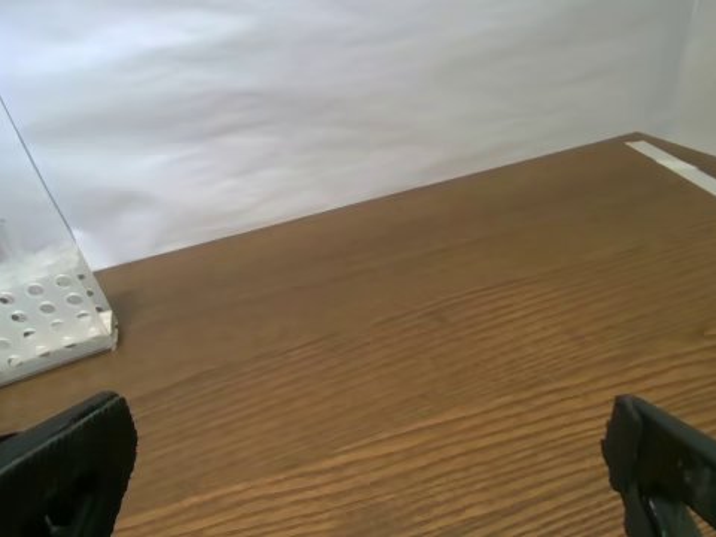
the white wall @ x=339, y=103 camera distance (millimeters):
587
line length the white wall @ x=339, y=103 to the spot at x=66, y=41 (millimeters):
291
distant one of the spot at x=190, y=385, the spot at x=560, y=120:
spot at x=560, y=120
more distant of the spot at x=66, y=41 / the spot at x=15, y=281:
spot at x=66, y=41
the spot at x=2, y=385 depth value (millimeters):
442
